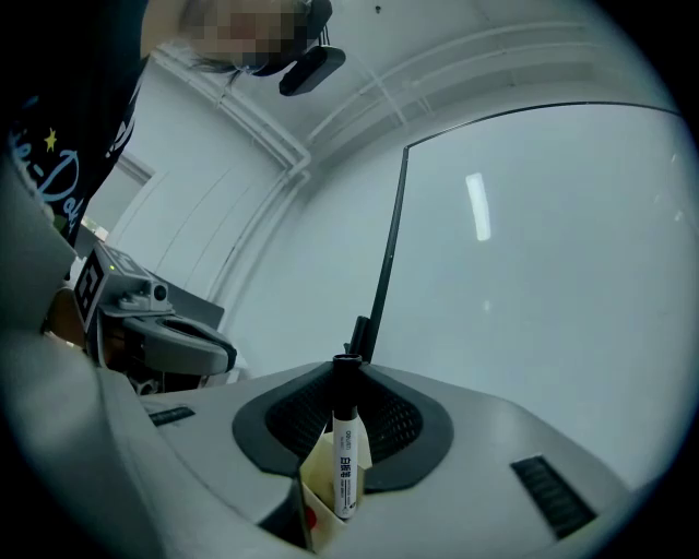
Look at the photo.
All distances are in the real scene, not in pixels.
Distance from pixel x=426, y=253 to pixel x=287, y=294? approx. 98.8 cm
Nearer to camera: pixel x=260, y=316, or pixel x=426, y=299? pixel x=426, y=299
From where this photo was taken, how far away is pixel x=344, y=176? approx. 145.5 cm
Depth estimate for pixel x=285, y=272, please. approx. 122.4 cm
Pixel x=426, y=253 is how far from the camera? approx. 22.4 cm
Compare pixel x=336, y=134 with pixel x=287, y=294: which one is closer to the camera? pixel x=287, y=294
what's the real distance pixel x=336, y=134 to pixel x=260, y=316 approx. 194.2 cm
distance pixel x=344, y=176 and pixel x=285, y=272 approx. 107.4 cm
